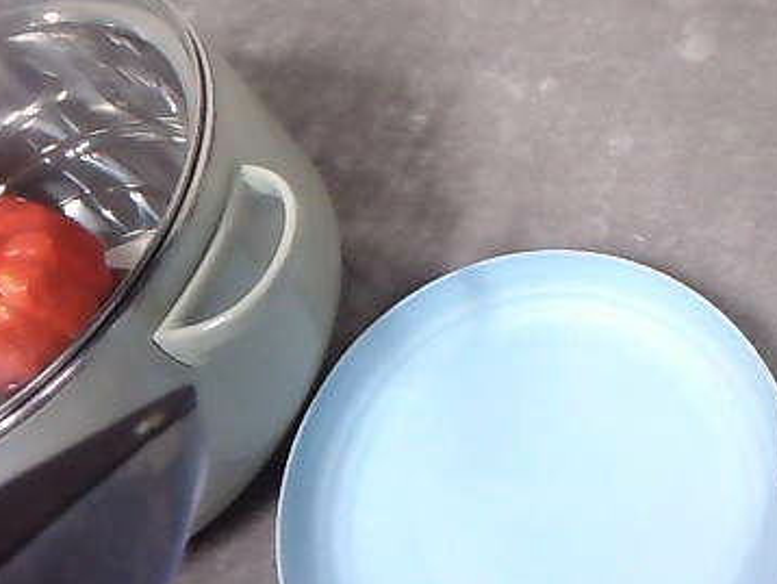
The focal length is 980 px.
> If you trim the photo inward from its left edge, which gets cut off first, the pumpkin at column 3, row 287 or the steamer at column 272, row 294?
the pumpkin
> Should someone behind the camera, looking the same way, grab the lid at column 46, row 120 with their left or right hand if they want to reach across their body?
right
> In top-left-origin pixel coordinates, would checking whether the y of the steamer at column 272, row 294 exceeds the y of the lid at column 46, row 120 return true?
yes
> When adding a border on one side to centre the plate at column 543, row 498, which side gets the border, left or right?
right
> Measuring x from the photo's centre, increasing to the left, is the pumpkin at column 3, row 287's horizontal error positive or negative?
positive
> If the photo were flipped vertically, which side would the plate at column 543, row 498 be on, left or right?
right
